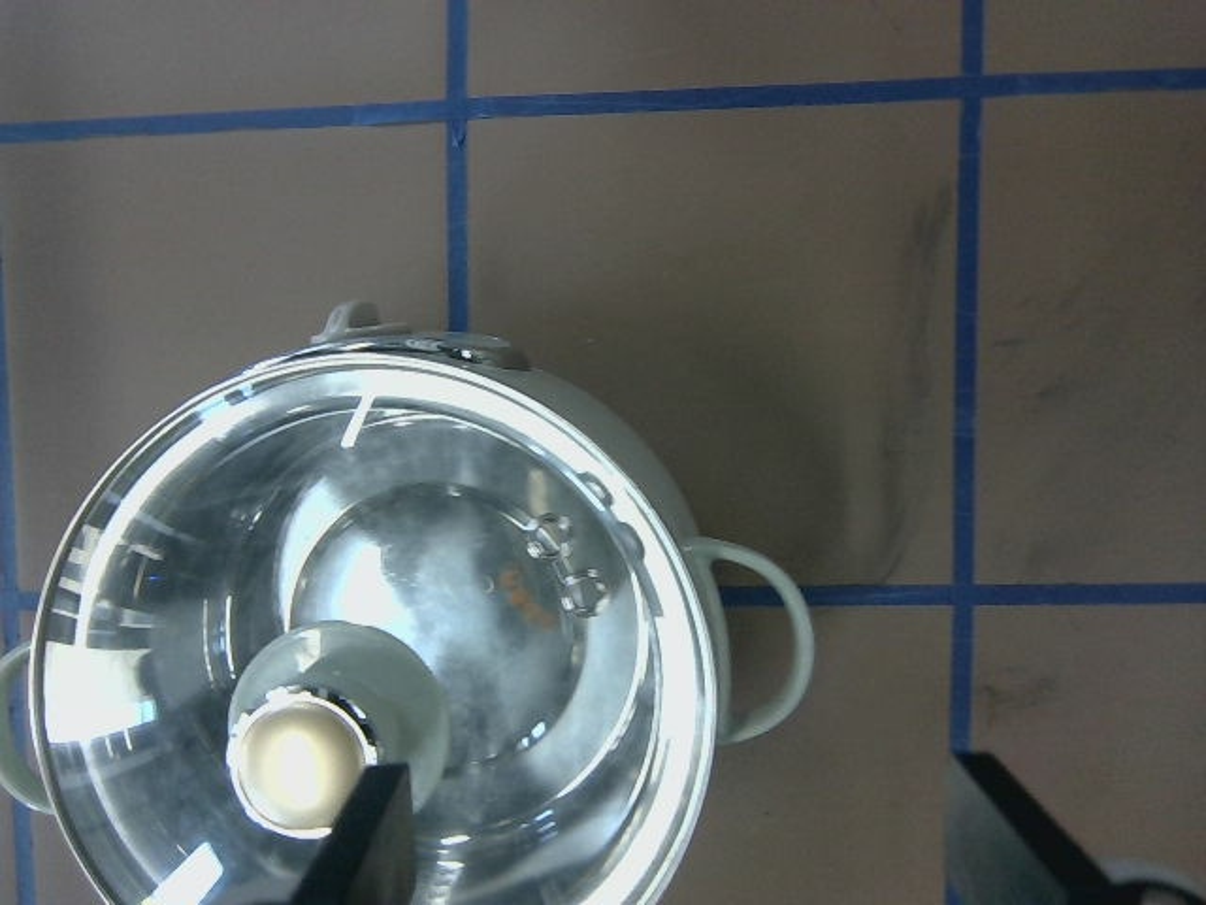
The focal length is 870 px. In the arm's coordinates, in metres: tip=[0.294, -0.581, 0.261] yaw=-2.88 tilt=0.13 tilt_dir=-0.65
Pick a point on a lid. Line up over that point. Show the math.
Lid: at (400, 494)
Spot straight below the gripper: (677, 626)
Gap right in the picture ~ -0.108 m
Gap up in the picture ~ 0.046 m
Picture right, in the arm's axes = (cos(yaw), sin(yaw)) = (cos(-2.88), sin(-2.88)) = (-0.966, -0.259)
Picture up, in the arm's axes = (-sin(yaw), cos(yaw)) = (0.259, -0.966)
Move = gap right * picture right + gap up * picture up = -0.108 * (-0.966, -0.259) + 0.046 * (0.259, -0.966) = (0.116, -0.016) m
New position = tip + move = (0.294, -0.581) + (0.116, -0.016) = (0.410, -0.597) m
Length of the move = sqrt(0.116**2 + (-0.016)**2) = 0.117 m
Lined up already (within 0.02 m)? 0.117 >= 0.02, so no
